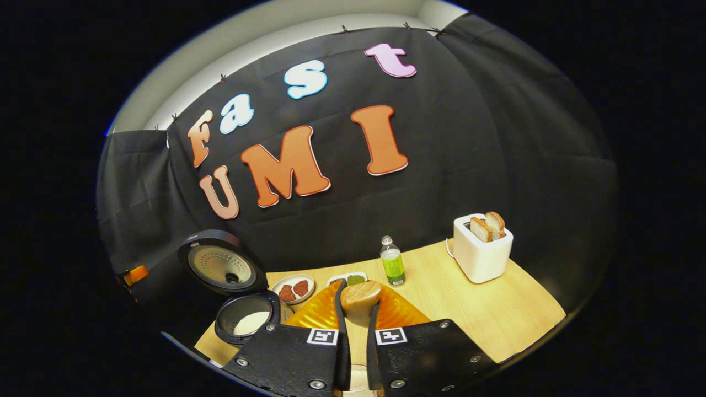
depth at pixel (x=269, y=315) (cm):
30.1
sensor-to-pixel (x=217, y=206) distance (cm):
82.5
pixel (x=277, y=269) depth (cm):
88.4
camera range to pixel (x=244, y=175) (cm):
72.4
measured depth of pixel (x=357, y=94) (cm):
59.4
